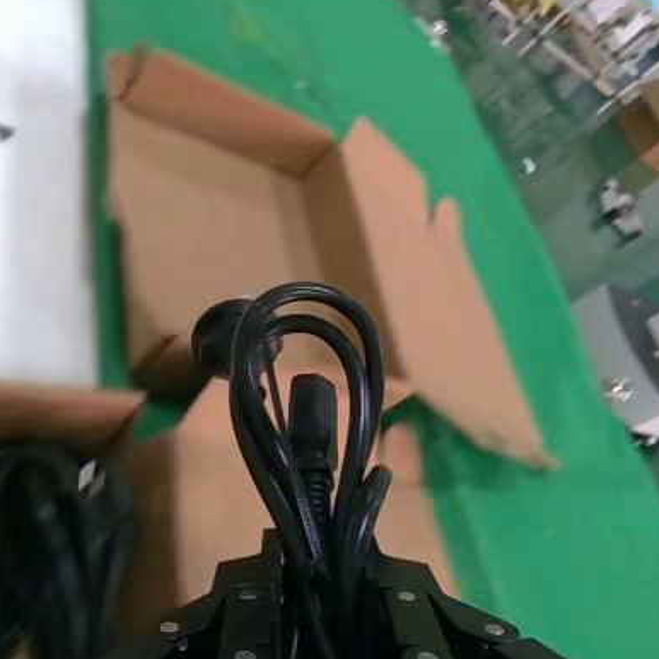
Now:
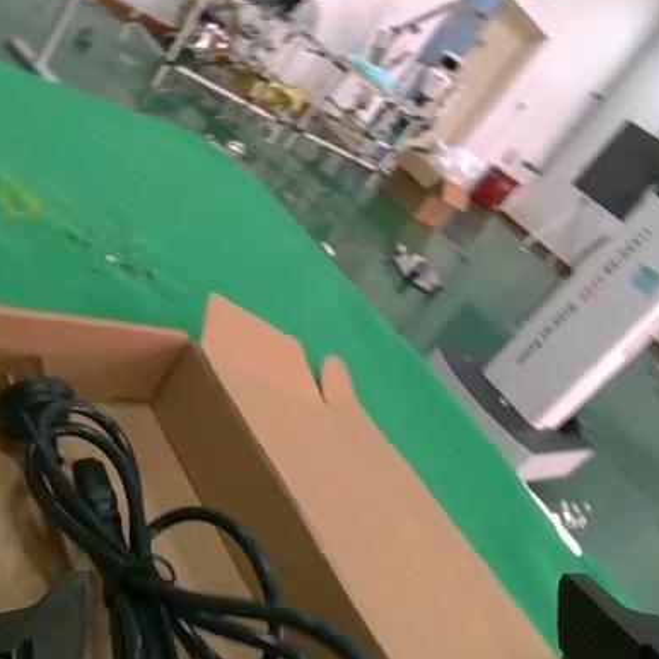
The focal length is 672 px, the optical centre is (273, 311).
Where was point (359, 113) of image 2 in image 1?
[615, 30]
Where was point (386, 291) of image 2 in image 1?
[579, 225]
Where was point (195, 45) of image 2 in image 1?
out of view
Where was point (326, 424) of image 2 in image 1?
[423, 238]
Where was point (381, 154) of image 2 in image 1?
[626, 81]
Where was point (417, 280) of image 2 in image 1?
[616, 221]
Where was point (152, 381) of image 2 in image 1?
[304, 162]
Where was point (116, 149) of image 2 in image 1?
[330, 6]
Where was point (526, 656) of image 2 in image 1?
[511, 423]
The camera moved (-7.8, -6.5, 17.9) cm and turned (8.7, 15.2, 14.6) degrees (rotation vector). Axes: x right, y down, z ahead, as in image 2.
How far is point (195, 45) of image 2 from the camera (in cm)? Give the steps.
In image 1: out of view, so can't triangulate
Estimated depth ≈ 478.5 cm
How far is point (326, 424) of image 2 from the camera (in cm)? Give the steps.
In image 1: (423, 238)
Lens distortion: small
With the camera's turn undone = (423, 238) rotated by (-8.7, -15.2, -14.6) degrees = (234, 328)
Shift in y = 328 − 424 = -96 px
Pixels from centre = 328 − 311 = 17 px
Depth = (focal length × move down − pixels from centre × move ahead) ÷ shift = (672 × (-6.5) − 17 × 17.9) ÷ (-96) = (-4368 − 304.3) ÷ (-96) = -4672.3 ÷ (-96) = 48.7 cm
